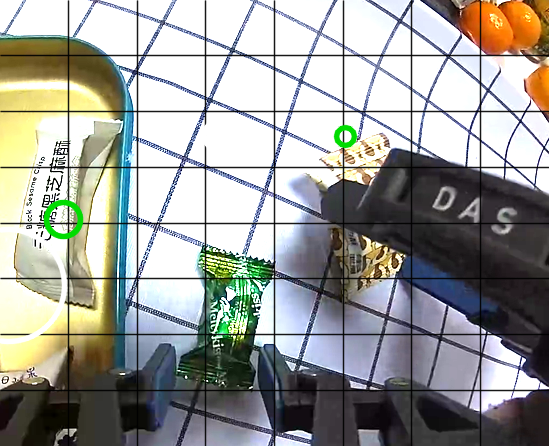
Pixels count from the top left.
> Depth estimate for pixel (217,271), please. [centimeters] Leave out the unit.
16.9
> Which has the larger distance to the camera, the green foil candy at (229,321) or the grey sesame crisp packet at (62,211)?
green foil candy
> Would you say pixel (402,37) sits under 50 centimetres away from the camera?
Yep
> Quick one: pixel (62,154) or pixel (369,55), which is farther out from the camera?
pixel (369,55)
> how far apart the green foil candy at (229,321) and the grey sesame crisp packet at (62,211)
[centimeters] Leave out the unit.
8.0
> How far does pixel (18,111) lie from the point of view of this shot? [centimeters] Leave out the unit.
15.9
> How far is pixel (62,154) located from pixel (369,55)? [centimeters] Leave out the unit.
18.2
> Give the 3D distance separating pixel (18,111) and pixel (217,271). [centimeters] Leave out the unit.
12.4
